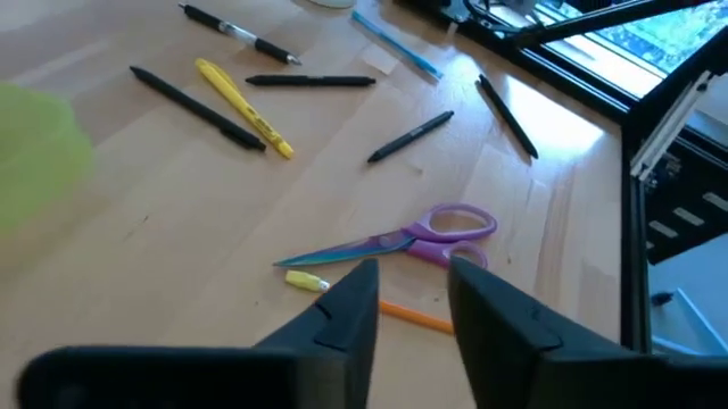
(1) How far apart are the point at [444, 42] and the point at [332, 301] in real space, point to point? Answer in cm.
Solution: 55.1 cm
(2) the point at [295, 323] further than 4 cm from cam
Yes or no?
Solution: yes
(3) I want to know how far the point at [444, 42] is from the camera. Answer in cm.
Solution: Somewhere near 54.3 cm.
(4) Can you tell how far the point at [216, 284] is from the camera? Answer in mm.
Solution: 257 mm from the camera.
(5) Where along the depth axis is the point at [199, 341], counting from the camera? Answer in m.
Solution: Close to 0.235 m.
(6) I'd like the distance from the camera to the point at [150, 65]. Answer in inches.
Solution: About 13.7 in.
